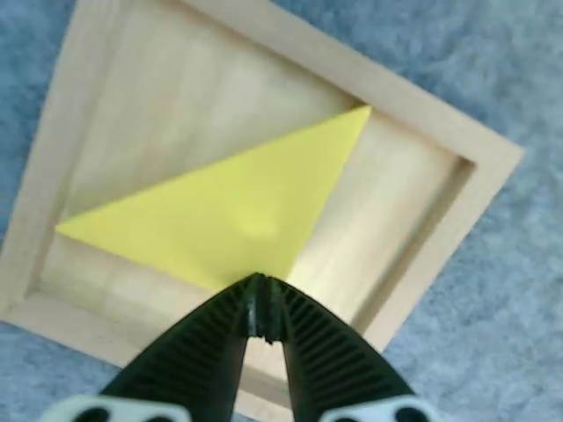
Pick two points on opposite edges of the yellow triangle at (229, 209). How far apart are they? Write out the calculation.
True span ≈ 3.5 cm
Edge pixels: (212, 164), (253, 271)
Span in pixels = sqrt((253 - 212)^2 + (271 - 164)^2) = 115 px
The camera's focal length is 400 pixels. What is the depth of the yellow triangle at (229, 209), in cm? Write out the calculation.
Depth = focal length * true span / span in pixels = 400 * 3.5 / 115 = 12.2 cm
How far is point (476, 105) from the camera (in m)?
0.115
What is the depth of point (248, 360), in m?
0.141
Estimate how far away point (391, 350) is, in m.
0.142
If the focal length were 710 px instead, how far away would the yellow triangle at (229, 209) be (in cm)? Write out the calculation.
Depth = focal length * true span / span in pixels = 710 * 3.5 / 115 = 21.6 cm
